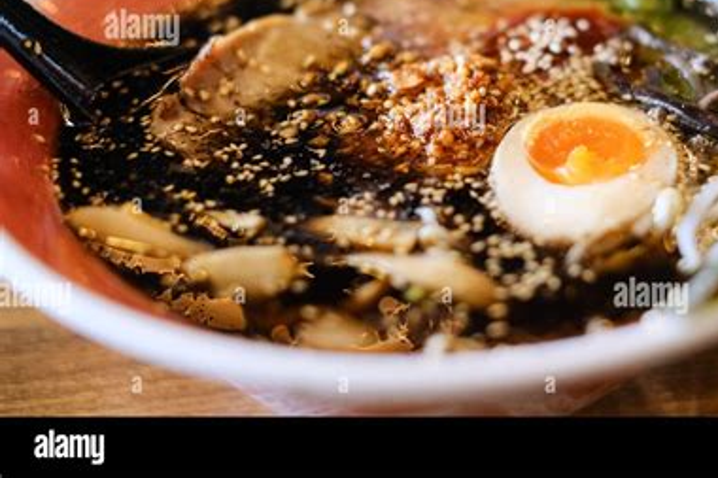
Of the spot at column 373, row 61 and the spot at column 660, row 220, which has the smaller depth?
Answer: The spot at column 660, row 220.
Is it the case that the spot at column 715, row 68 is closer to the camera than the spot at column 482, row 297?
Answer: Nope.
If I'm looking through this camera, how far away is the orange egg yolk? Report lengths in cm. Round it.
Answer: 39 cm.
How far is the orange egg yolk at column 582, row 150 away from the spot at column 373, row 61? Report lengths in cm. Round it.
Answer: 8 cm.
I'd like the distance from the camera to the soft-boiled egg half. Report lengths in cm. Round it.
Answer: 39 cm.
